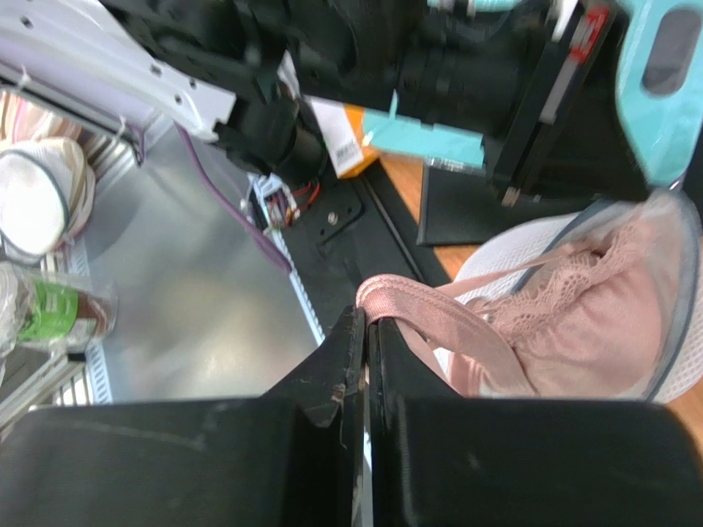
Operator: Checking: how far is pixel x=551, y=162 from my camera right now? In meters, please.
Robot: 0.249 meters
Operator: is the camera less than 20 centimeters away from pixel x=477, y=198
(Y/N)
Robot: N
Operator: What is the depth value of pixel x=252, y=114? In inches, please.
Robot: 17.2 inches
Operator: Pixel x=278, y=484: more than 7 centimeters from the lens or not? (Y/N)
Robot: N
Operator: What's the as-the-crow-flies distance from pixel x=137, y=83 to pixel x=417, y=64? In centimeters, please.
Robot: 27.9 centimeters
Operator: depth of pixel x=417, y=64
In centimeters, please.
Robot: 21.3 centimeters
